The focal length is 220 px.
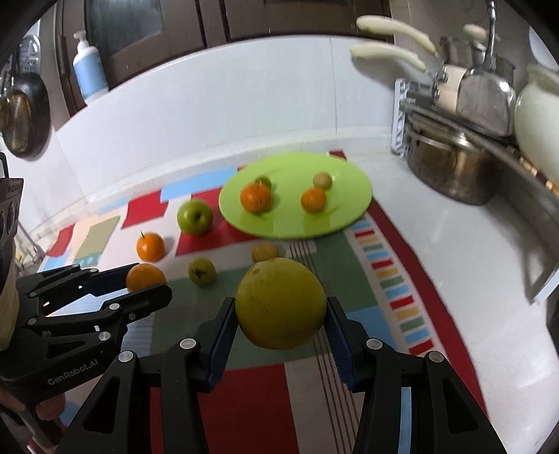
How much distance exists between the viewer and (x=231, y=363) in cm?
15.5

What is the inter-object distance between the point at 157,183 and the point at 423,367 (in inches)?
18.46

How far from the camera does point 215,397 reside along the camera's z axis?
13.3 cm

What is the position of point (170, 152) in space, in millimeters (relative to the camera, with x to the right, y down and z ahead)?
(-209, -147, 370)

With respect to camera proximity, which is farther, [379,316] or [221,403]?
[379,316]

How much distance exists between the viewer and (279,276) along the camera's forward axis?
9.6 cm

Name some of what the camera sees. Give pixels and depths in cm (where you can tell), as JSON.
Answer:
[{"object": "small yellow fruit", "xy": [265, 253], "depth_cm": 22.1}, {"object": "large yellow-green fruit", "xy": [281, 302], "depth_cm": 9.0}, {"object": "green plate", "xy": [345, 204], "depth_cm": 27.6}, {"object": "colourful patterned mat", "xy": [384, 282], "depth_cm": 19.5}, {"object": "lotion bottle", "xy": [86, 66]}, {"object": "small green fruit", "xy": [201, 271], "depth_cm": 20.9}]

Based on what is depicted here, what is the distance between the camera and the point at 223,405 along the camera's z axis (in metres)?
0.127

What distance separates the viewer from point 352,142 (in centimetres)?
40.0

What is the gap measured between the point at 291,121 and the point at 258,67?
4.73 inches

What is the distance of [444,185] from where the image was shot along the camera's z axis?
0.909ft

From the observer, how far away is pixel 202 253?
259 mm

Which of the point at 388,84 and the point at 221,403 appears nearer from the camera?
the point at 221,403

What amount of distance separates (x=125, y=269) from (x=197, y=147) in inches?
11.91

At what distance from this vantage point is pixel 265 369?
15.0 centimetres

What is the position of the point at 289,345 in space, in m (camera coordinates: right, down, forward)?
(0.005, 0.056, 0.094)

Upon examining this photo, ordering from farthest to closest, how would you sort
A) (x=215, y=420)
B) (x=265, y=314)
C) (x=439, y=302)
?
(x=439, y=302)
(x=215, y=420)
(x=265, y=314)

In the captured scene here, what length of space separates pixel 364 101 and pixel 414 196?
21.3cm
